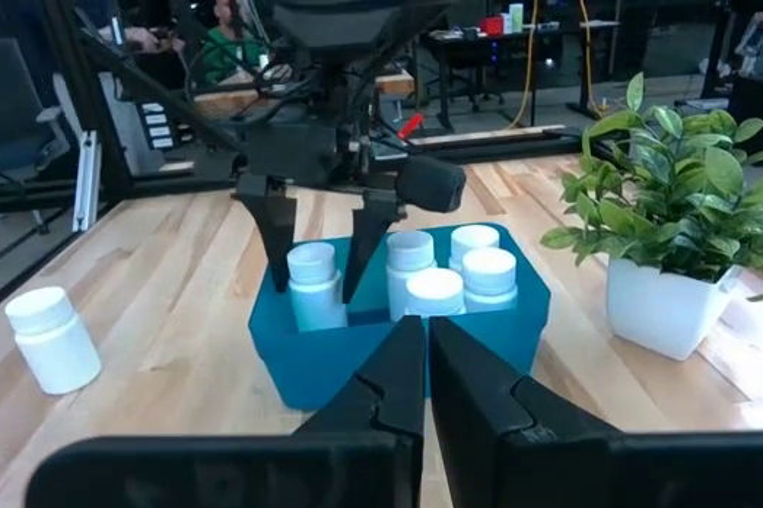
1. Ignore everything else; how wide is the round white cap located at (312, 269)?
Around 1.3 in
